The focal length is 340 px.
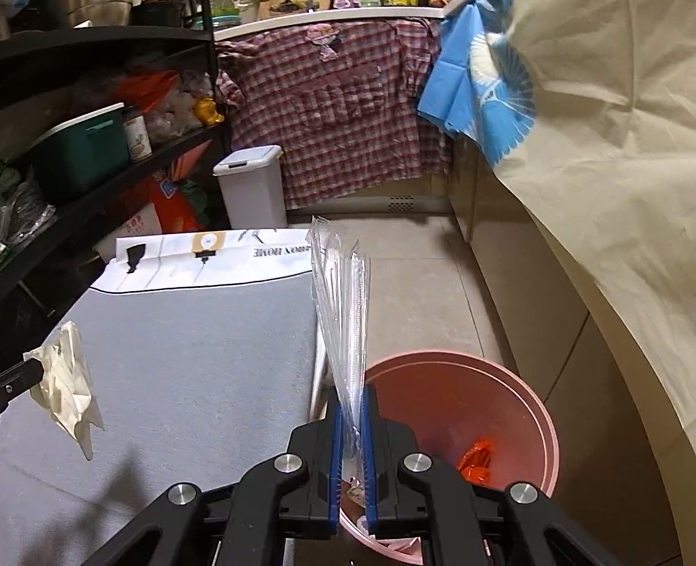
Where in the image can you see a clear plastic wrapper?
(340,295)

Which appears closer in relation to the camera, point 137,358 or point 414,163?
point 137,358

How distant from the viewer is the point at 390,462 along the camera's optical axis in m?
0.075

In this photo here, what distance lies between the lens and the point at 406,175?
1.165 metres

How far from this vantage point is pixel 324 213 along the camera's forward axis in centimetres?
135.7

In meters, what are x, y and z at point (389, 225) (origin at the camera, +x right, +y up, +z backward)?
(0.156, 0.219, -1.284)

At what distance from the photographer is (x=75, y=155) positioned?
49.0cm

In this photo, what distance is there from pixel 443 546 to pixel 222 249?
21.80 inches

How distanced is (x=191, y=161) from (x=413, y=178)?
0.797 metres

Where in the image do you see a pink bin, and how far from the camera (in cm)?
[519,395], 33.7 cm

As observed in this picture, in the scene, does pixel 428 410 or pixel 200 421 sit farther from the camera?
pixel 428 410

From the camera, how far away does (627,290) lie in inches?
7.44

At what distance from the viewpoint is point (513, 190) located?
39.4 centimetres

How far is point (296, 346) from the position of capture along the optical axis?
35.5 centimetres

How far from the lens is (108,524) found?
18.8cm

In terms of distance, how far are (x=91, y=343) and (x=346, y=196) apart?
1080 millimetres

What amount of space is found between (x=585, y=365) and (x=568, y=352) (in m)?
0.045

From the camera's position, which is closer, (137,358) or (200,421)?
(200,421)

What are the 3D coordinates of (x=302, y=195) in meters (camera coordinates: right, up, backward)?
(-0.171, 0.334, -1.267)
